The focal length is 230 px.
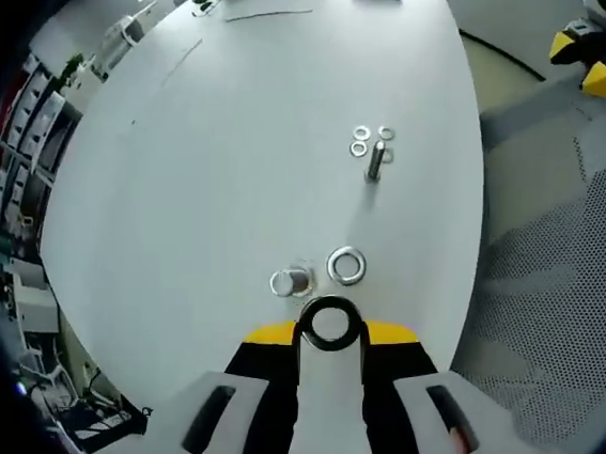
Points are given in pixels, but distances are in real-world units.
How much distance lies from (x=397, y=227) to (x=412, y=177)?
5.7 cm

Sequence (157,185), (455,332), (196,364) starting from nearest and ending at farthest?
1. (455,332)
2. (196,364)
3. (157,185)

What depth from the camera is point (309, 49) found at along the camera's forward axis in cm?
28.0

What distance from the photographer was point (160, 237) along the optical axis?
0.250 meters

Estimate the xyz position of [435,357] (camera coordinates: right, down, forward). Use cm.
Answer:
(12.9, 13.4, 17.0)

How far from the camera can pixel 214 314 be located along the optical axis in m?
0.218

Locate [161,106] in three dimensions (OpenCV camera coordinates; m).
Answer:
(-0.269, -0.218, 0.314)

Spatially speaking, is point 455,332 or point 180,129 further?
point 180,129

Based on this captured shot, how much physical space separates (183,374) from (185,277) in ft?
0.425

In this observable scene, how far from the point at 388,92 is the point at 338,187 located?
154mm

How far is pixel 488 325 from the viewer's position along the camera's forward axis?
0.166m

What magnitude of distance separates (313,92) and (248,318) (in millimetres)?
279

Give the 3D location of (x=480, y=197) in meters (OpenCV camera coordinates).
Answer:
(0.196, -0.033, 0.193)

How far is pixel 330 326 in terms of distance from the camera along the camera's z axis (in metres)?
0.197

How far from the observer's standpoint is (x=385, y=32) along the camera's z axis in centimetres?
27.2

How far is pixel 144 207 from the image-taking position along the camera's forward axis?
0.266m

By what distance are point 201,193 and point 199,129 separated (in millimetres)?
104

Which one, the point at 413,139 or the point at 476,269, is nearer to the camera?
the point at 476,269

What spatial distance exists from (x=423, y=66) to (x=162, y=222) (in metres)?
0.434

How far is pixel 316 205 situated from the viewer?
223mm

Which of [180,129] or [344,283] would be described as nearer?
[344,283]

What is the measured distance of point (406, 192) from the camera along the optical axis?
210 mm

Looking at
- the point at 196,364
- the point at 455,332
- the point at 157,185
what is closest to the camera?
the point at 455,332
